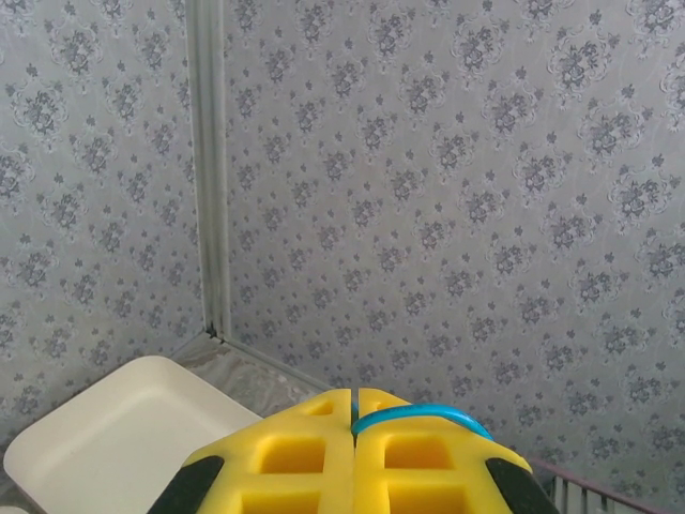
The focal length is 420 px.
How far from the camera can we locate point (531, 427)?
699 millimetres

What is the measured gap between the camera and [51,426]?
60.3 cm

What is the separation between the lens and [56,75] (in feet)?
1.63

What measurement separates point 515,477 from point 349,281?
0.69 m

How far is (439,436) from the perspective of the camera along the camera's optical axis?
70 millimetres

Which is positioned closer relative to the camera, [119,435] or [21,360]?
[21,360]

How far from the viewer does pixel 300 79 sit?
2.062 feet

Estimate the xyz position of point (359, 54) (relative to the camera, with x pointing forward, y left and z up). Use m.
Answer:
(0.574, -0.016, 0.280)

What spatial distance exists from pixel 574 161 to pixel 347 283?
0.40m

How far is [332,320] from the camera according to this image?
80.7cm

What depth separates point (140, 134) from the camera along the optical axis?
62.8cm

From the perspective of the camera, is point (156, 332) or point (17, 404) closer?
point (17, 404)

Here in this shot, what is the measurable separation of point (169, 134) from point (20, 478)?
20.72 inches

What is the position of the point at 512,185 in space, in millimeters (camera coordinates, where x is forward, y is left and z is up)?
(557, -219, 96)

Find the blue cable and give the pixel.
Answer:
(423, 411)

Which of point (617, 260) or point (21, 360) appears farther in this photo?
point (21, 360)

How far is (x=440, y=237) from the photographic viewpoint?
63.5 cm

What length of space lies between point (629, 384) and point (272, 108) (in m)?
0.68
